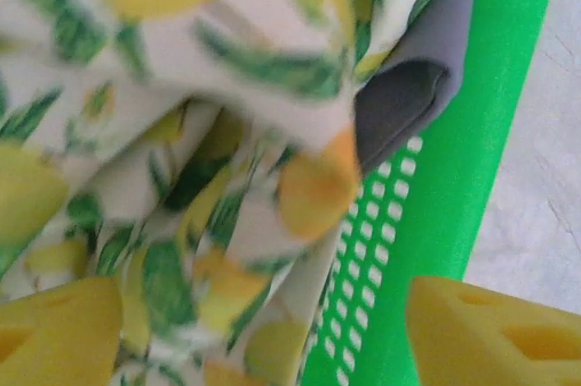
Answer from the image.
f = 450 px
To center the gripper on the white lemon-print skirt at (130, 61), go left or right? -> left
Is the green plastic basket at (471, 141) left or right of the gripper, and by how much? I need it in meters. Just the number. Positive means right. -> 0.058
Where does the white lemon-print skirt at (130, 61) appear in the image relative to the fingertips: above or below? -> above
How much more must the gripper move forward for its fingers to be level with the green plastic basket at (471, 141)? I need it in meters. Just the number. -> 0.042
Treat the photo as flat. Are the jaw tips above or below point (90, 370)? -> above
